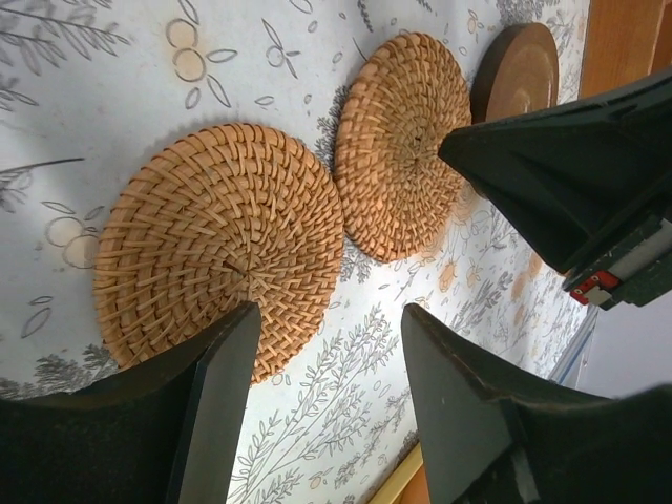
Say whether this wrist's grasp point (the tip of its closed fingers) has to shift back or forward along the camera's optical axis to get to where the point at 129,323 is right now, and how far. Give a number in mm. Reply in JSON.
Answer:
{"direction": "back", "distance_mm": 29}

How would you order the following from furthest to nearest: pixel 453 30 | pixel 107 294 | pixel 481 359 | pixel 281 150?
1. pixel 453 30
2. pixel 281 150
3. pixel 107 294
4. pixel 481 359

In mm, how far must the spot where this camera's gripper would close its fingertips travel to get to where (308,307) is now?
22

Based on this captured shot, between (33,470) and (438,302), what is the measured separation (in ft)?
0.802

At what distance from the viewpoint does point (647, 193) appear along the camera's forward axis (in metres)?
0.133

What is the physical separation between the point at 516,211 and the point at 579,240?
1.15 inches

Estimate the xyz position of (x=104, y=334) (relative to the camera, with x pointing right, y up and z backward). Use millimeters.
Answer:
(-68, -22, -117)

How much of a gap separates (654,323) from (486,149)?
0.676m

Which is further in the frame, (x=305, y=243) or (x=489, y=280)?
(x=489, y=280)

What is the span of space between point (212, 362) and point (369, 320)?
0.434ft

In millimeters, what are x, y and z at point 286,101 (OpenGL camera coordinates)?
(-19, 56, -145)

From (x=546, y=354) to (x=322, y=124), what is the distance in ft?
1.615

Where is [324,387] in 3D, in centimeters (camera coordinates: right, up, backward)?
(-0.7, -6.5, -20.5)

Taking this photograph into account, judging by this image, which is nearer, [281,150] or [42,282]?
[42,282]

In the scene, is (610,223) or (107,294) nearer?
(107,294)

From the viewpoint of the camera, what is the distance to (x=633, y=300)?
5.72 inches

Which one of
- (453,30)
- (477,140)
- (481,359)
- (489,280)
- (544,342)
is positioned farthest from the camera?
(544,342)

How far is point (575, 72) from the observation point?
33.9 centimetres

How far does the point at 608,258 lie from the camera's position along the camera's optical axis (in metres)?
0.144

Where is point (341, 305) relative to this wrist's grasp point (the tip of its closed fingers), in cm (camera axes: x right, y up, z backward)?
(0.5, -0.4, -4.8)

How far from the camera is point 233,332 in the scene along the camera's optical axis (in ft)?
0.368

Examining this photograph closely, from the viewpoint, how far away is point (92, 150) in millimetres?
106

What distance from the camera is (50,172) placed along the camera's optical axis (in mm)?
101

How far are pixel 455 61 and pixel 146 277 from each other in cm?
17.6

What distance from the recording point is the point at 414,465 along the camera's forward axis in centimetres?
28.6

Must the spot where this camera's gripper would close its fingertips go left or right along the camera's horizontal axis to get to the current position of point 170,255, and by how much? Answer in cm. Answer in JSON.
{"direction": "left", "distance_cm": 4.7}

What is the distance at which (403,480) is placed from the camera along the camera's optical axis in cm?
27.7
